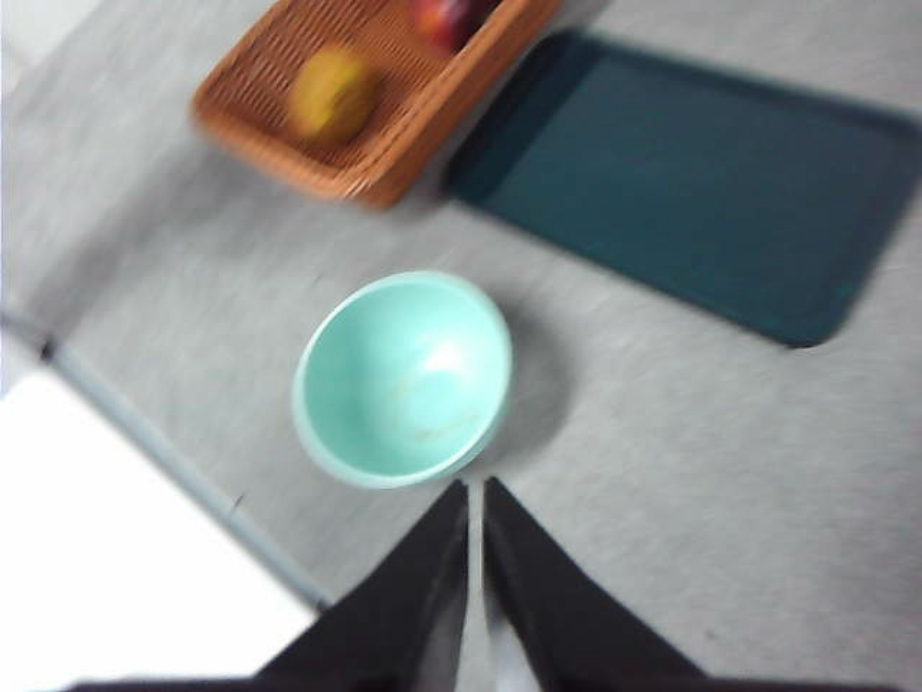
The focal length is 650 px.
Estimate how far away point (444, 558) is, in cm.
9.0
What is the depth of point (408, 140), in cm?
40.6
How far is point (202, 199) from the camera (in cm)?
52.0
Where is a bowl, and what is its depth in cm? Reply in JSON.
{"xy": [404, 376], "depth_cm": 40.2}
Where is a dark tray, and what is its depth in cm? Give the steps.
Pixel: (692, 188)
Endpoints: (508, 83), (885, 247)
Size in pixels = √((885 − 508)² + (247 − 83)²) = 411 px
Actual size ≈ 26.9 cm
Depth = focal length × actual size ÷ size in pixels = 650 × 26.9 ÷ 411 = 42.5 cm
